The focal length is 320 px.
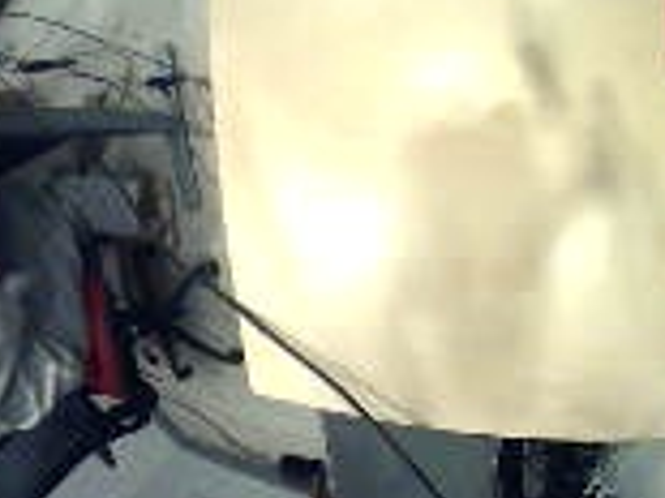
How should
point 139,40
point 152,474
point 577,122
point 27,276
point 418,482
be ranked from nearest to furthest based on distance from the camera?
1. point 577,122
2. point 418,482
3. point 27,276
4. point 139,40
5. point 152,474

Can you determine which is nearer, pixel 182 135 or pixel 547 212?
pixel 547 212

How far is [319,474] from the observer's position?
1.284 metres

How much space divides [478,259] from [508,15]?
0.521 ft

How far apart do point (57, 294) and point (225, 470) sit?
4.315ft

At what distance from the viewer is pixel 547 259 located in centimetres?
18.5

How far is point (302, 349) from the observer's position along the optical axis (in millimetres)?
267

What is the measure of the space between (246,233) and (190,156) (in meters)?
1.032

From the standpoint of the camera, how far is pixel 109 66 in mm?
1191

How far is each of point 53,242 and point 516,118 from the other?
3.442 ft

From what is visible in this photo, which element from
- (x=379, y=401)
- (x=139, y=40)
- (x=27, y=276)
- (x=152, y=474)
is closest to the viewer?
(x=379, y=401)

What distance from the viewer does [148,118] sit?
0.952m

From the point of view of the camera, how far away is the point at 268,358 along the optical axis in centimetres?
28.0

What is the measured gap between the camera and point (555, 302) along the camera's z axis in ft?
0.615

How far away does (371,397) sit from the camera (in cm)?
25.4

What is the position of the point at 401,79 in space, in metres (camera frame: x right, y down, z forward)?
(0.044, -0.109, 0.192)

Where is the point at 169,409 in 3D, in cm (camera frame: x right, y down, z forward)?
(-94.4, 92.0, 158.0)

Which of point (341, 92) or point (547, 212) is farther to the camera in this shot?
point (341, 92)

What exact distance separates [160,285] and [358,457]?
122.1 cm

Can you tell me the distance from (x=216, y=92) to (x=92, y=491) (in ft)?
6.482

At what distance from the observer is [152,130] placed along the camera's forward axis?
99.6 centimetres

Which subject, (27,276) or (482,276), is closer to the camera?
(482,276)

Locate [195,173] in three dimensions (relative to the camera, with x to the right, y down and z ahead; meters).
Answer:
(-0.511, -0.290, 1.137)
